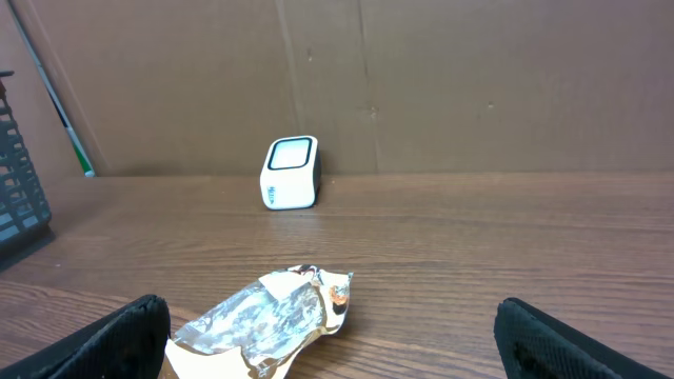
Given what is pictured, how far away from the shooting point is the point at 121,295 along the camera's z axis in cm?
42.5

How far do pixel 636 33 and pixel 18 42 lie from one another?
126.4cm

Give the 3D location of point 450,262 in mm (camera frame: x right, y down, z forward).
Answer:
(132, 85, 389)

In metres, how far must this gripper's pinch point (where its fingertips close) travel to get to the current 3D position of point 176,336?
0.256

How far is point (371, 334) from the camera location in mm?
316

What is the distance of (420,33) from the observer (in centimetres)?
52.7

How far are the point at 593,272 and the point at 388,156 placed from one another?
36.5 cm

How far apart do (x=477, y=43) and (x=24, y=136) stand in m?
1.073

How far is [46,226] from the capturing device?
59.1 centimetres

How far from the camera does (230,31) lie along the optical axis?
0.633 m

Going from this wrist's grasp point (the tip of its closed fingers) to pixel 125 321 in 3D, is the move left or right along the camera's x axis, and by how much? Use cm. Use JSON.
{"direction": "left", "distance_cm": 4.7}

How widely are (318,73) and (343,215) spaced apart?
26.5 centimetres

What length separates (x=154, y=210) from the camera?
65.7 centimetres

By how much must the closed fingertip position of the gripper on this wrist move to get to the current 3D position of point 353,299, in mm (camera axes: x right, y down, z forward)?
(21, 83, 265)

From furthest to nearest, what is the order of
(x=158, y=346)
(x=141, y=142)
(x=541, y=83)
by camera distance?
(x=141, y=142)
(x=541, y=83)
(x=158, y=346)

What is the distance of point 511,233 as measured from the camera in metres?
0.421

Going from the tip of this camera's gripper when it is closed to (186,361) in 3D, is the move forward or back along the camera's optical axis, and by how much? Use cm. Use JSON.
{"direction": "forward", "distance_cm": 17.7}

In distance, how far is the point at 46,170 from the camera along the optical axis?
0.917m

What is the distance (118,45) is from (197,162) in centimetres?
30.1

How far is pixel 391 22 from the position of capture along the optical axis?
1.752 feet

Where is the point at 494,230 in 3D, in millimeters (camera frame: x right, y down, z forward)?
(204, 53, 433)

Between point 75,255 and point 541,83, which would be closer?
point 541,83

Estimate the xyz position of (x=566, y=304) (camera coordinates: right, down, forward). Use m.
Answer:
(0.214, 0.107, 0.312)

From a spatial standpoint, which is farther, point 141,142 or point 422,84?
point 141,142

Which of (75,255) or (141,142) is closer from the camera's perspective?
(75,255)

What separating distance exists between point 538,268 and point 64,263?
64.9 centimetres

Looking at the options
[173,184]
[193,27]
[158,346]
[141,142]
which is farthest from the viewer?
[141,142]
